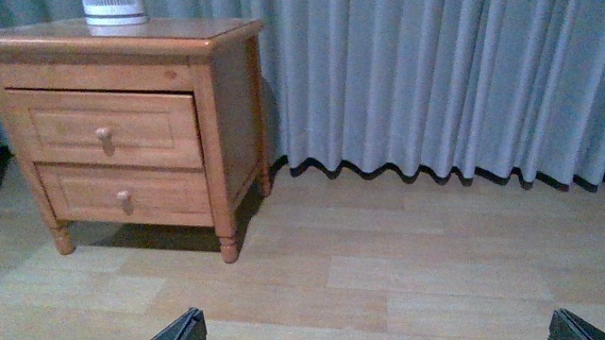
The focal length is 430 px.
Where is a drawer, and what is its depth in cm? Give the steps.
Pixel: (62, 126)
Edges: (13, 126), (197, 131)
Size in pixels = √((197 - 13)² + (131 - 126)²) = 184 px
True size ≈ 36.2 cm
Distance = focal length · true size / size in pixels = 430 · 36.2 / 184 = 84.6 cm
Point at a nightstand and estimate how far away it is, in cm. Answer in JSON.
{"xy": [133, 123], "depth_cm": 81.6}
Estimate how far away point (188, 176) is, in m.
0.874
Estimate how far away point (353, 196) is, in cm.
133.4
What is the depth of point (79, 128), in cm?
82.1
